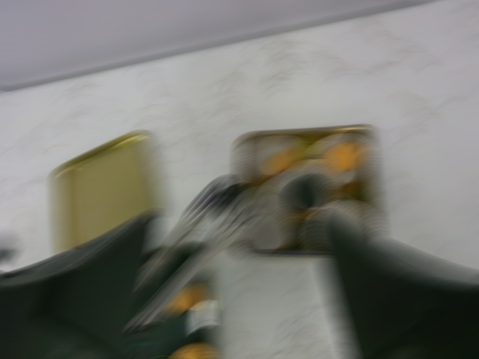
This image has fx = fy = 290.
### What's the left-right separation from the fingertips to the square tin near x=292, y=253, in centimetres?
That's 7 cm to the right.

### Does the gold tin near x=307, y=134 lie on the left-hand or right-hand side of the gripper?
I'd say right.

